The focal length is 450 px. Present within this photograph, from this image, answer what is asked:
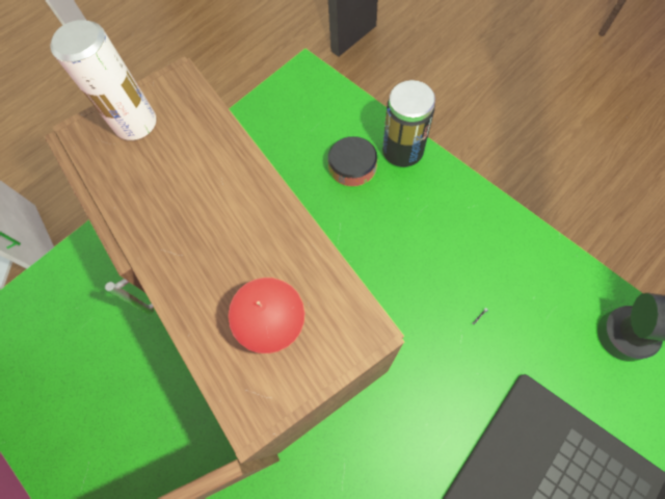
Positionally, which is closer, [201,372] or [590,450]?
[201,372]

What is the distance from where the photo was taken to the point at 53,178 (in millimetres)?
1813

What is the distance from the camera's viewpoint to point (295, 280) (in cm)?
47.6

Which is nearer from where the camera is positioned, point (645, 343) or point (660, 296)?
point (660, 296)

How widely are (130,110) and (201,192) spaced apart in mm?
119

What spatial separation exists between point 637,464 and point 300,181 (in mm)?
639

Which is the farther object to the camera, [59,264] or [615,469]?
[59,264]

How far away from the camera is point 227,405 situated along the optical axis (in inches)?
16.98

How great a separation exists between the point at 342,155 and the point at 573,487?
582 millimetres

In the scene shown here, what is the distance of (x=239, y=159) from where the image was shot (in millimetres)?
536

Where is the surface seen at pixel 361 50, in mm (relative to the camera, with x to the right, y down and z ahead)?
(126, -880, 1998)

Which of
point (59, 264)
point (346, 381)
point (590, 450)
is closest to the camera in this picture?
point (346, 381)

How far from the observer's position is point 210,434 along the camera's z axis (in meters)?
0.64

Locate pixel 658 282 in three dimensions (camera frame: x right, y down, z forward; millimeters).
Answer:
(1116, 112, 1547)

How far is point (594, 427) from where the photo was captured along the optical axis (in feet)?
2.01

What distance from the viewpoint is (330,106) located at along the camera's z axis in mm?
850

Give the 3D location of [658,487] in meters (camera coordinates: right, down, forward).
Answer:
(0.420, 0.306, 0.582)

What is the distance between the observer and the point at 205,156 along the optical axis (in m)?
0.54

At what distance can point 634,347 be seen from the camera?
62.7 cm

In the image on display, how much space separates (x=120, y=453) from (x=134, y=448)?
2.1cm

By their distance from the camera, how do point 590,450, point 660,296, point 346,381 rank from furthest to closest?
point 590,450
point 660,296
point 346,381

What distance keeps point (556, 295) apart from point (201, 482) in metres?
0.56

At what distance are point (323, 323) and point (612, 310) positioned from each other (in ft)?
1.60
